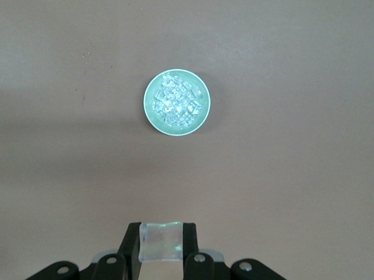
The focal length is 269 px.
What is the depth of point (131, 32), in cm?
55.7
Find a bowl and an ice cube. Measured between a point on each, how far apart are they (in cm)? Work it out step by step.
Bowl: at (150, 120), depth ≈ 55.0 cm
Ice cube: at (161, 242), depth ≈ 14.7 cm
Gap across the image ≈ 10.9 cm
Depth gap = 55.0 - 14.7 = 40.3 cm
Straight-line distance = √(gap across the image² + depth gap²) = √(10.9² + 40.3²) = 41.7 cm
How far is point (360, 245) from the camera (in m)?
0.664
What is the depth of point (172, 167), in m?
0.621
